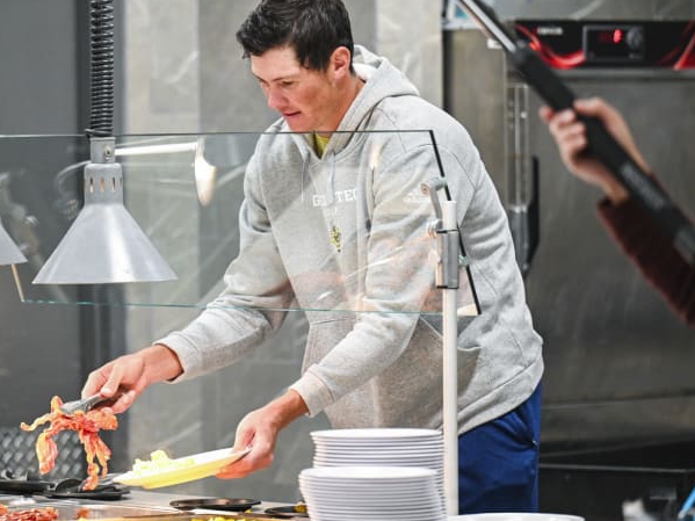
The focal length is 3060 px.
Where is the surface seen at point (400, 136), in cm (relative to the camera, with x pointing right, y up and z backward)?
(9, 21, -507)

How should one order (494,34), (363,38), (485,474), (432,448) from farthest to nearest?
(363,38) > (485,474) > (432,448) > (494,34)

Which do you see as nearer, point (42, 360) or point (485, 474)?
point (485, 474)

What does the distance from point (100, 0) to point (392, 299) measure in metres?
0.85

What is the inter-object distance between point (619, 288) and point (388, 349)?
5.36m

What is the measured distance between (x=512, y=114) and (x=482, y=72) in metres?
0.19

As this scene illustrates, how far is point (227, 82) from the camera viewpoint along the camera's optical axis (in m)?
10.5

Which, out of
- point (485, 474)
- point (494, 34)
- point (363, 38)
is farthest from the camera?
point (363, 38)

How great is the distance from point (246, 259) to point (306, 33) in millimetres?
760

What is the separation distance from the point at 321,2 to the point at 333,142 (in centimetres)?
118

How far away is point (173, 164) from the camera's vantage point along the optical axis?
5.50 m

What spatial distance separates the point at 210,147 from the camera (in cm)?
540

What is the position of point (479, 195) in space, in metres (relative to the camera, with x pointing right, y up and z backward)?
(0.26, 0.13, -6.13)

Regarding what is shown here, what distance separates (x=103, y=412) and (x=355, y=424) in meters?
0.58

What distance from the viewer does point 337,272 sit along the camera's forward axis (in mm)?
5247

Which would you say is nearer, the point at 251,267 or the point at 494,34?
the point at 494,34

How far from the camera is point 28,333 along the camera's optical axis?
1063 centimetres

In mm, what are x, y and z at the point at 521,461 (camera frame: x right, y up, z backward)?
(349, -403, -6156)

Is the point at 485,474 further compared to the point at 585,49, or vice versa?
the point at 585,49

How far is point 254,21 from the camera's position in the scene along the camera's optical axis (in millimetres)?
6290

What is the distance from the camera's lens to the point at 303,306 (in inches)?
215

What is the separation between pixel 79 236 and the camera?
550 centimetres

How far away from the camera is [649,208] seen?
128 inches
